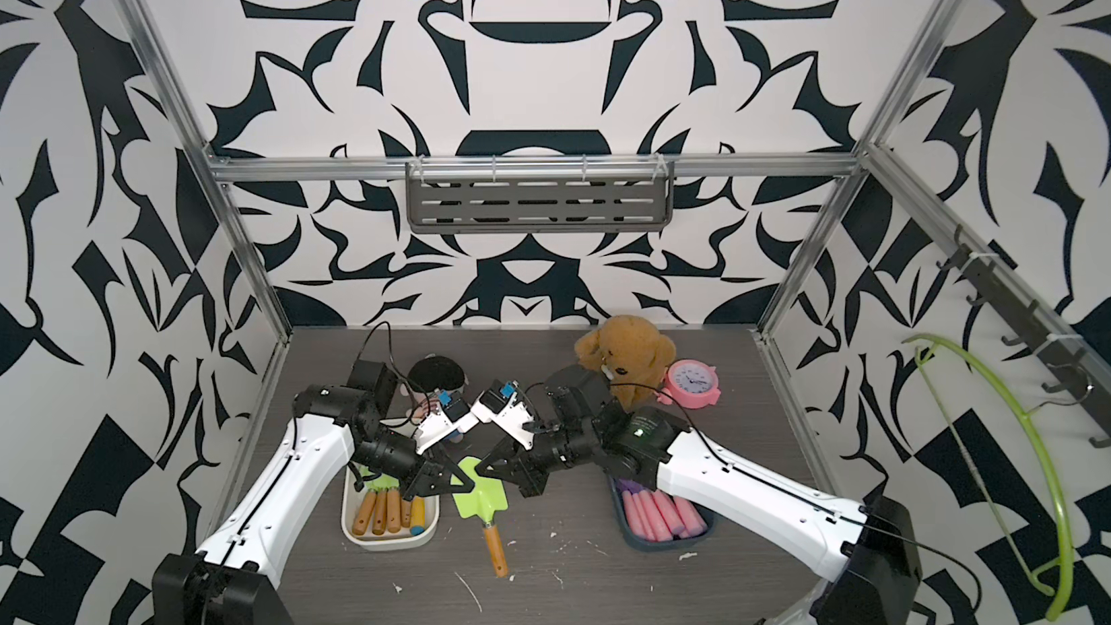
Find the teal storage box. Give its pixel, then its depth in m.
(680, 543), 0.873 m
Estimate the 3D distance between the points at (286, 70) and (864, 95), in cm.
97.3
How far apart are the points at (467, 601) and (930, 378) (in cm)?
81.0
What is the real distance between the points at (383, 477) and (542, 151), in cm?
65.0
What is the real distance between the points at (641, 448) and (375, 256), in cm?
78.7
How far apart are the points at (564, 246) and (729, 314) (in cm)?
46.1
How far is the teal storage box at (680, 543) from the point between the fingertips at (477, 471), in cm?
40.2
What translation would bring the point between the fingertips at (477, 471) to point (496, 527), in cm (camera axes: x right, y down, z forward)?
2.7, 8.7, 2.9
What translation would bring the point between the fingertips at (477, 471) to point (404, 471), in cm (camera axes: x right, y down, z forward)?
-9.2, -0.9, -5.3
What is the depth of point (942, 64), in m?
0.801
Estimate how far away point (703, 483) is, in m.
0.511
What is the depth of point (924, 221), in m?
0.786
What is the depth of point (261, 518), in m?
0.457
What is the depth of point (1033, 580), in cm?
62.2
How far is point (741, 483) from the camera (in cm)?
50.3
